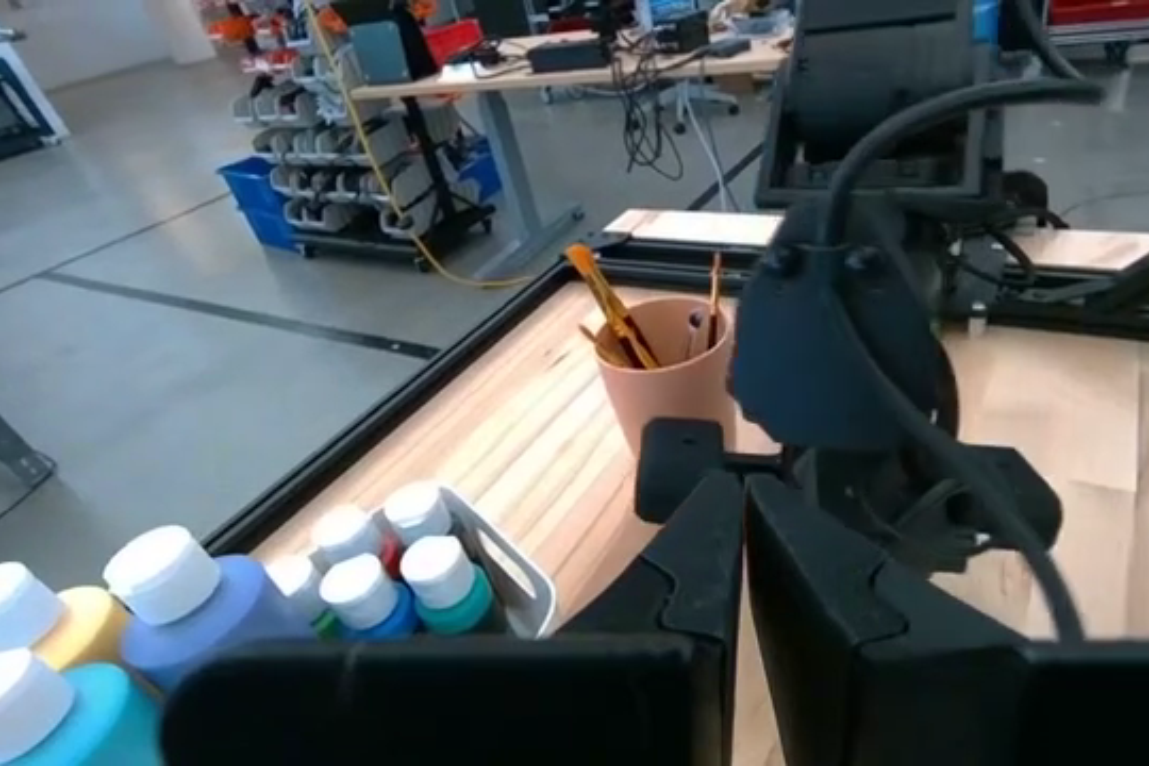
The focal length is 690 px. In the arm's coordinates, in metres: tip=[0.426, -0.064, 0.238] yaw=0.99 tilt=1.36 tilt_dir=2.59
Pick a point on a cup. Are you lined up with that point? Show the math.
Cup: at (681, 390)
Spot straight below the gripper: below the picture
Error right in the picture ≈ -0.024 m
Error up in the picture ≈ 0.220 m
Picture right, in the arm's axes = (cos(yaw), sin(yaw)) = (cos(0.99), sin(0.99)) = (0.549, 0.836)
Picture up, in the arm's axes = (-sin(yaw), cos(yaw)) = (-0.836, 0.549)
Move = error right × picture right + error up × picture up = -0.024 × (0.549, 0.836) + 0.220 × (-0.836, 0.549) = (-0.197, 0.101) m
Goal = tip + move = (0.426, -0.064) + (-0.197, 0.101) = (0.229, 0.037) m
Distance to move = √((-0.197)² + 0.101²) = 0.221 m
Lined up (within 0.02 m)? 0.221 ≥ 0.02, so no
